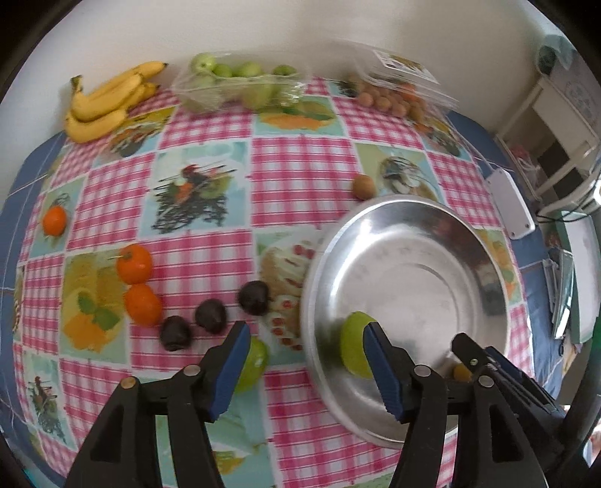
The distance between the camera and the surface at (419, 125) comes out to 0.313 m.
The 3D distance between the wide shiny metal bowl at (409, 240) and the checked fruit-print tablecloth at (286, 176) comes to 0.148 m.
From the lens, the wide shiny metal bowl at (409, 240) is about 0.226 m away.
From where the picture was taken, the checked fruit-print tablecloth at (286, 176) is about 0.232 m away.
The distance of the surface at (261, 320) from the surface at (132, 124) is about 0.371 m.
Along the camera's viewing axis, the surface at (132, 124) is 0.243 m out.
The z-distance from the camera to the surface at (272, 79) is 0.219 m.
